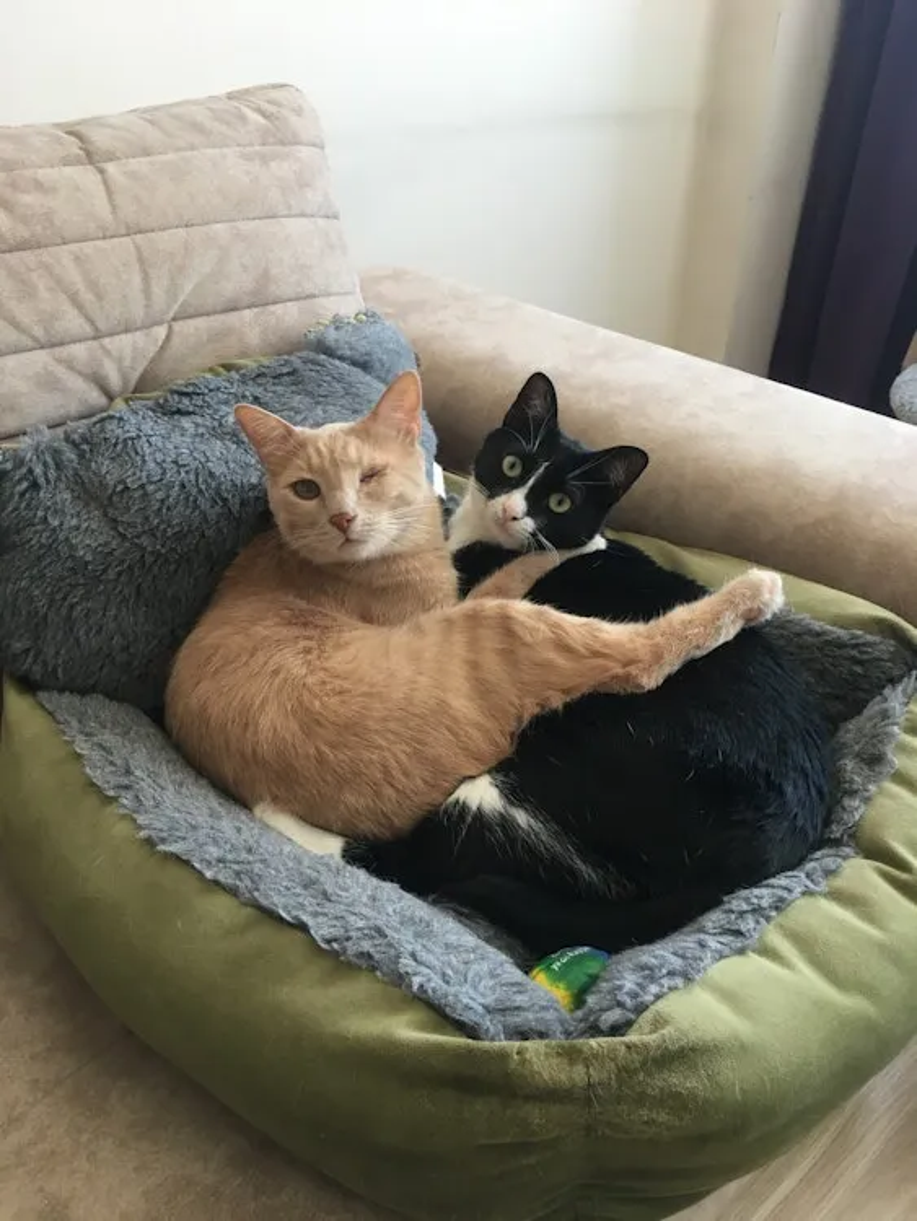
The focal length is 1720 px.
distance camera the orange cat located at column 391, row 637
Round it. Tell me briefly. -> The range from the camera to the orange cat located at column 391, row 637 is 111cm.
